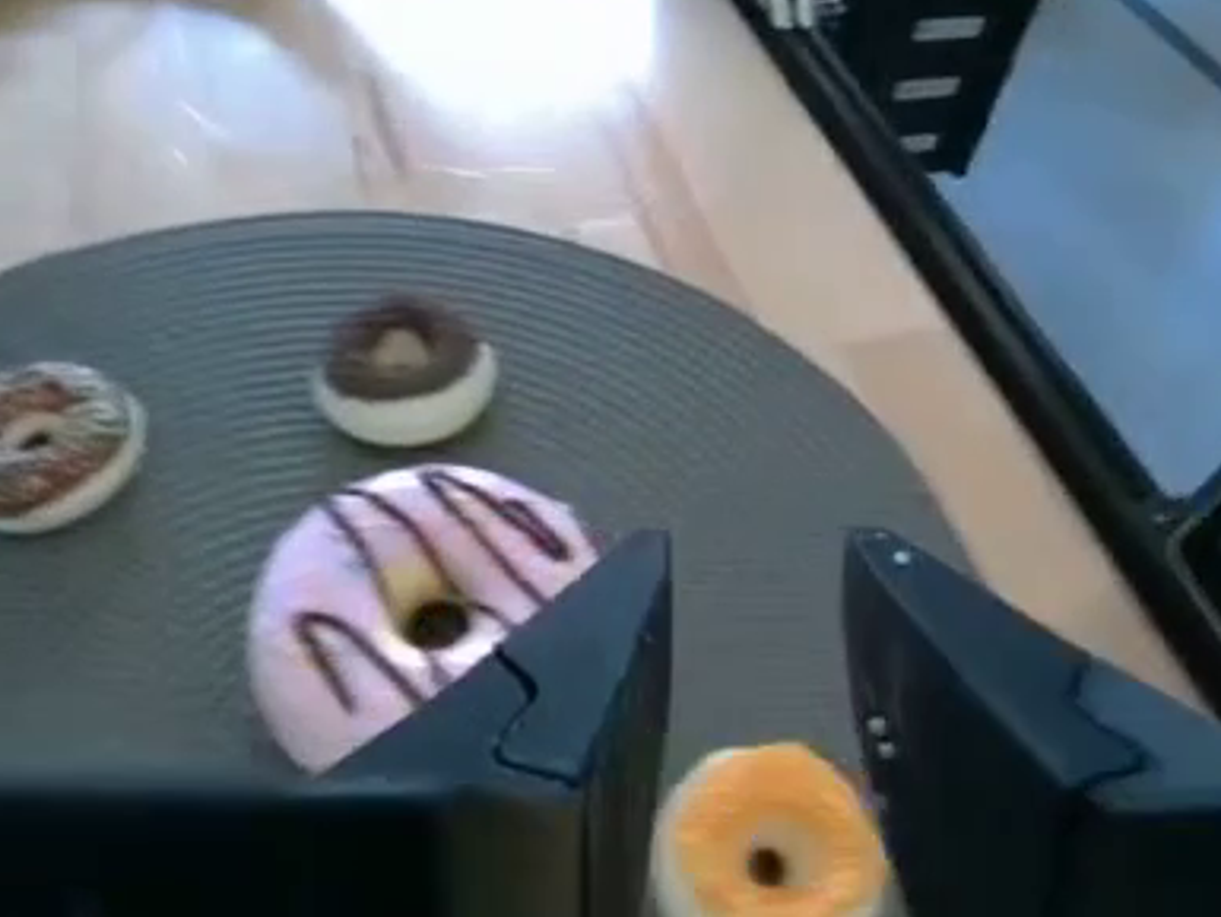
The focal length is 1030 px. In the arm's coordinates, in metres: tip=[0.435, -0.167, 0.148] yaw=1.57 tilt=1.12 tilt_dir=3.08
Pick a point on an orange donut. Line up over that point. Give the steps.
Orange donut: at (772, 851)
Going straight down, the gripper lands: below the picture
Offset right in the picture ~ 0.024 m
Offset up in the picture ~ 0.014 m
Picture right, in the arm's axes = (cos(yaw), sin(yaw)) = (cos(1.57), sin(1.57)) = (0.001, 1.000)
Picture up, in the arm's axes = (-sin(yaw), cos(yaw)) = (-1.000, 0.001)
Move = offset right * picture right + offset up * picture up = 0.024 * (0.001, 1.000) + 0.014 * (-1.000, 0.001) = (-0.014, 0.024) m
Goal = tip + move = (0.435, -0.167) + (-0.014, 0.024) = (0.421, -0.143) m
Distance to move = sqrt((-0.014)**2 + 0.024**2) = 0.028 m
Lined up already (within 0.02 m)? 0.028 >= 0.02, so no
